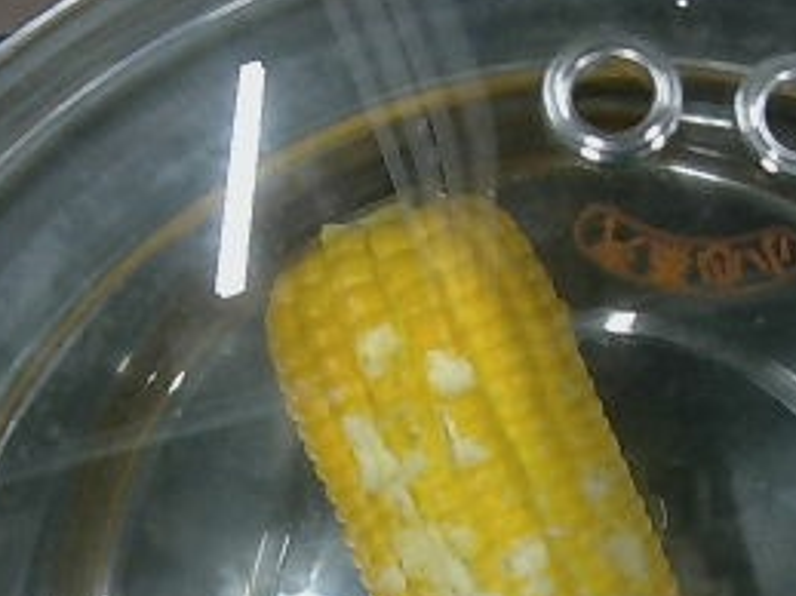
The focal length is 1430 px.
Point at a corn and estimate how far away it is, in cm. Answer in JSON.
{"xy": [428, 364], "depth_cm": 22.5}
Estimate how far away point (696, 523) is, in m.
0.279
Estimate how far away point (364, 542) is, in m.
0.238
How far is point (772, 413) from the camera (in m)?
0.273
